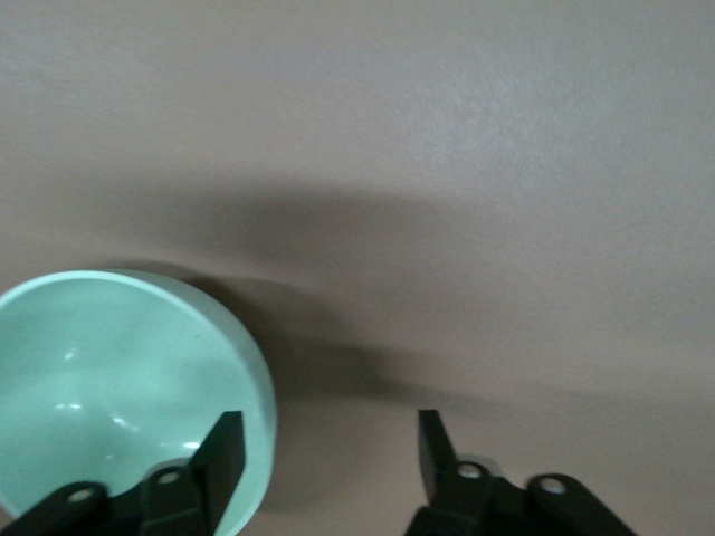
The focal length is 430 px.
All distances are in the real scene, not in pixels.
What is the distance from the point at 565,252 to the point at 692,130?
7.0 cm

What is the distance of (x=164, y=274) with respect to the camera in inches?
8.47

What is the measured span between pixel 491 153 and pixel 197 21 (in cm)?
14.1

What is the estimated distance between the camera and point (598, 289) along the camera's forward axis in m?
0.196

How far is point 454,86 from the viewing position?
184mm

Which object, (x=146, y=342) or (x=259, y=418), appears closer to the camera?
(x=259, y=418)

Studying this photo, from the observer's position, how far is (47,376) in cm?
21.2

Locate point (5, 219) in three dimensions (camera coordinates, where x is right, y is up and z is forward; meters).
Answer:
(-0.180, 0.026, 0.217)

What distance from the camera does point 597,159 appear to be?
0.605 ft

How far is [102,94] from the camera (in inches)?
7.80

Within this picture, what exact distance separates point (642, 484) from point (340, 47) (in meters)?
0.255

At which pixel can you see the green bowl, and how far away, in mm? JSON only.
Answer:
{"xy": [101, 380], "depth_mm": 225}

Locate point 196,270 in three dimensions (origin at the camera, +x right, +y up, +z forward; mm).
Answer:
(-81, 0, 213)

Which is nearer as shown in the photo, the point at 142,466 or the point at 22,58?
the point at 22,58

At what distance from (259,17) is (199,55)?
3.2cm

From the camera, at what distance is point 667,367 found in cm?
20.1

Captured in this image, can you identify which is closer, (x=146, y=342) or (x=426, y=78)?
(x=426, y=78)

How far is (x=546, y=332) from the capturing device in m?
0.203
